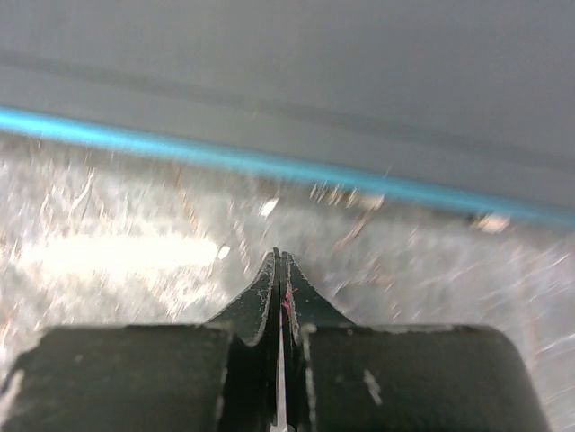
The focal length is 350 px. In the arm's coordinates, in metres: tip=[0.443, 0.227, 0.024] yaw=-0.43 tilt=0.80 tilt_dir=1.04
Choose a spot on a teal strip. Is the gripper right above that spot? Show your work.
Teal strip: at (16, 121)
Spot straight below the gripper: (280, 263)
Error right in the picture ≈ -0.085 m
Error up in the picture ≈ 0.053 m
Picture right, in the arm's axes = (cos(yaw), sin(yaw)) = (cos(-0.43), sin(-0.43)) = (0.909, -0.417)
Picture up, in the arm's axes = (-sin(yaw), cos(yaw)) = (0.417, 0.909)
Move = error right * picture right + error up * picture up = -0.085 * (0.909, -0.417) + 0.053 * (0.417, 0.909) = (-0.055, 0.084) m
Target = tip + move = (0.443, 0.227) + (-0.055, 0.084) = (0.388, 0.311) m
Distance to move = sqrt((-0.055)^2 + 0.084^2) = 0.100 m
Lined up (within 0.02 m)? 0.100 >= 0.02, so no
